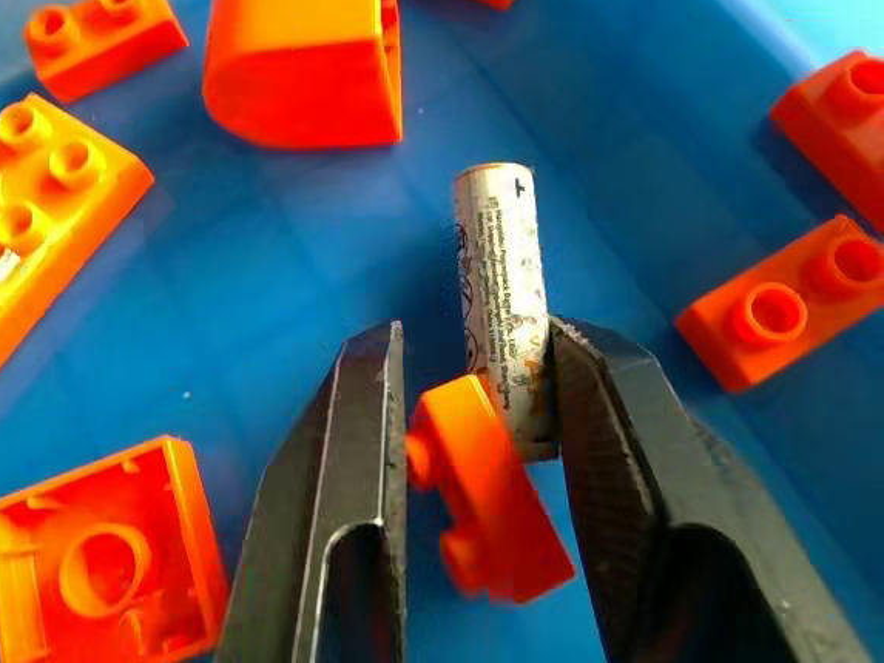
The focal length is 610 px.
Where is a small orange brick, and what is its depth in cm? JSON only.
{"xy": [485, 484], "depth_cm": 8.3}
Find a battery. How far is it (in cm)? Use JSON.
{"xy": [500, 293], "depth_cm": 9.2}
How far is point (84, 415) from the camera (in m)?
0.109
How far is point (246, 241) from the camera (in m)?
0.118
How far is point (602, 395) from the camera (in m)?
0.071
